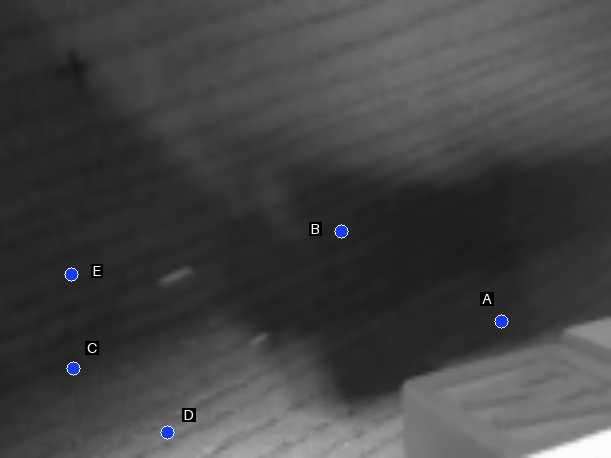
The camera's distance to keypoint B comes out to 13.4 cm.
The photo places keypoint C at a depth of 11.9 cm.
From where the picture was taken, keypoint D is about 12.4 cm away.
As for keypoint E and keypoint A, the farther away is keypoint A.
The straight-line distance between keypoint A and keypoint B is 4.0 cm.
